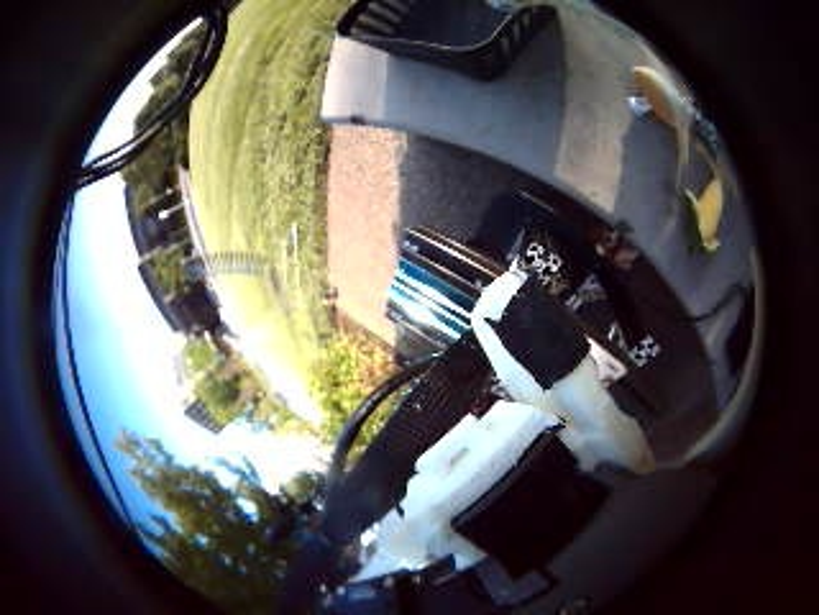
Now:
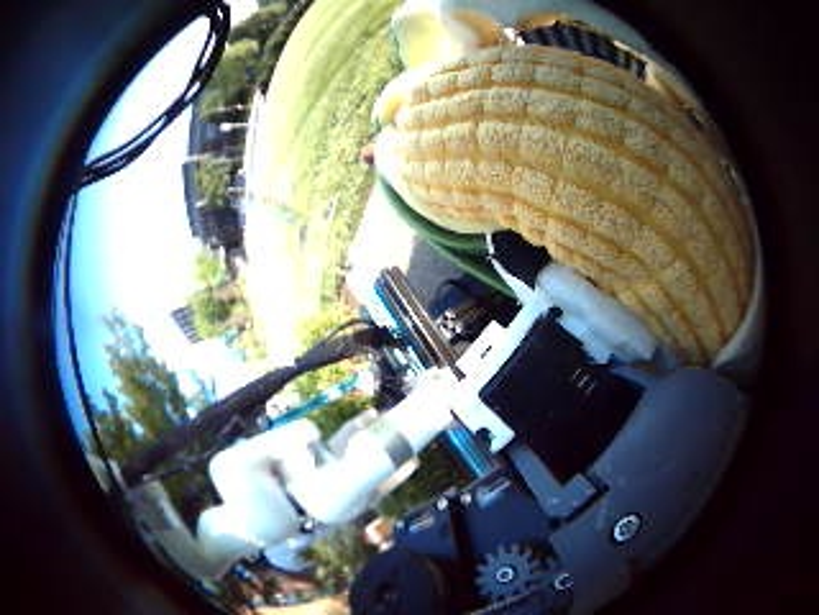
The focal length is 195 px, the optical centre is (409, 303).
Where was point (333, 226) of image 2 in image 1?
[302, 258]
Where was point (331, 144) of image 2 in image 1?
[268, 179]
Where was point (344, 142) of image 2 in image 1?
[280, 169]
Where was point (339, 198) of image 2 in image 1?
[297, 228]
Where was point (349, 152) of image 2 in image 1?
[289, 176]
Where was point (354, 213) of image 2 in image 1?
[318, 235]
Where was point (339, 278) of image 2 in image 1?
[328, 309]
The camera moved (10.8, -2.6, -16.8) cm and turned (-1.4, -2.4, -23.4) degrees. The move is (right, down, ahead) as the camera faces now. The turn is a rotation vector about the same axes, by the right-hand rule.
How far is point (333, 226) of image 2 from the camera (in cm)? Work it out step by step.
In image 1: (302, 258)
Lens distortion: too large to triangulate
Depth ≈ 203.2 cm
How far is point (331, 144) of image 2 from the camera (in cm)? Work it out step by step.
In image 1: (268, 179)
Lens distortion: too large to triangulate
Depth ≈ 168.8 cm
